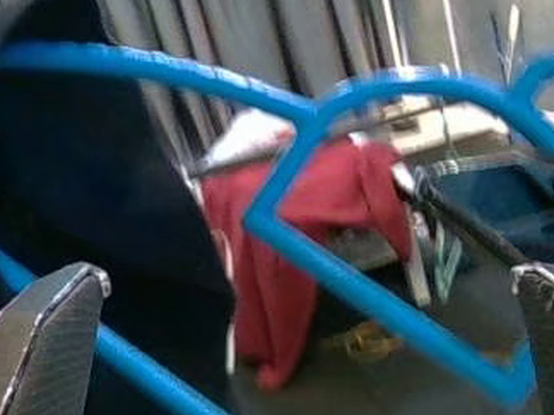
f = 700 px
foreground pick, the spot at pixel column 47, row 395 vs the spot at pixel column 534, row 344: The spot at pixel column 47, row 395
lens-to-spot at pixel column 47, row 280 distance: 9.7 cm
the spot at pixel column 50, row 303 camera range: 8.7 cm
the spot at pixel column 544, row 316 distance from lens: 9.9 cm
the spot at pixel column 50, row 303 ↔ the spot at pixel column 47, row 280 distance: 1.0 cm
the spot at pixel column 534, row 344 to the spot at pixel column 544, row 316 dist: 0.7 cm
